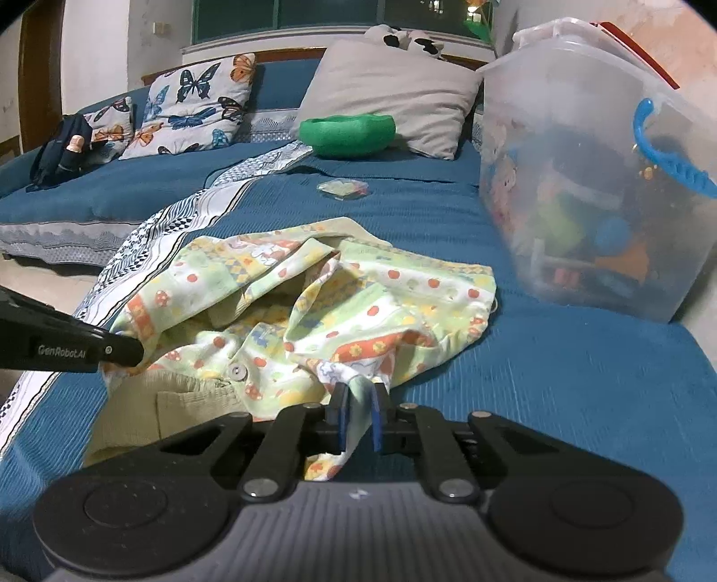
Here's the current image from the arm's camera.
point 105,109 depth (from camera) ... 113.2 centimetres
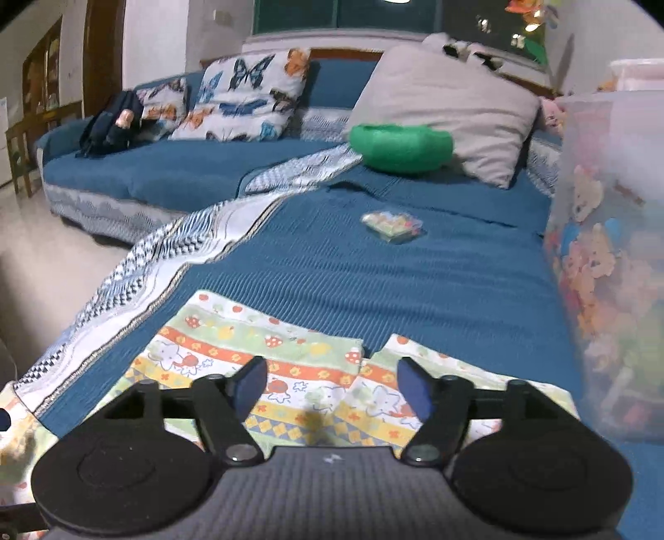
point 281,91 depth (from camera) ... 105.4 centimetres
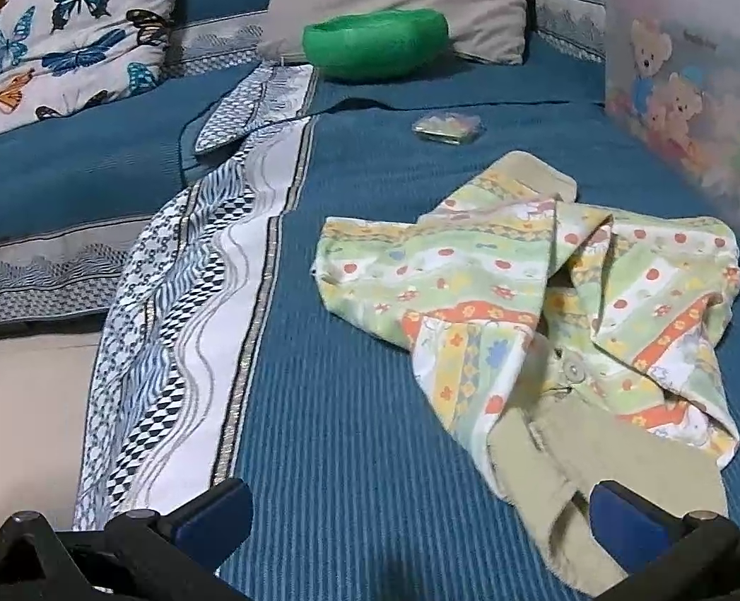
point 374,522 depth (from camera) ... 22.1 centimetres
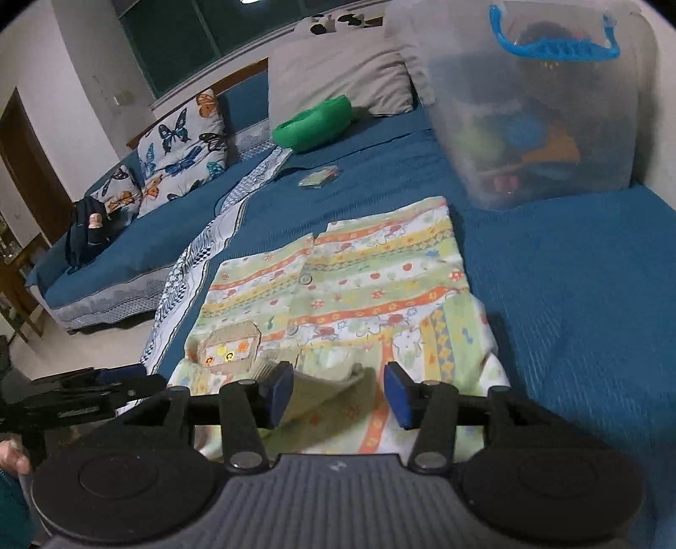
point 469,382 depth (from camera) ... 17.4 centimetres
